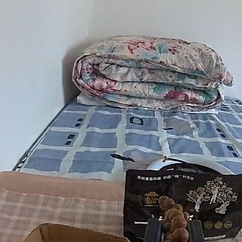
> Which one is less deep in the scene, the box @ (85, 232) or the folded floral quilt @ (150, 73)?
It's the box.
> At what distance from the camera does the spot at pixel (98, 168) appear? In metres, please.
Roughly 0.697 metres.
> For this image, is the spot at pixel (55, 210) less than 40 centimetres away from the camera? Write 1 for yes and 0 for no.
0
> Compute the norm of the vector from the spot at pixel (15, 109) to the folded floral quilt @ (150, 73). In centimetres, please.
Best guess: 64.4 centimetres.
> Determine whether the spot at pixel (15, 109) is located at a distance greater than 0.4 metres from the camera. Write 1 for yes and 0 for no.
1
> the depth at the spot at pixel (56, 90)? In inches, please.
The spot at pixel (56, 90) sits about 42.7 inches away.
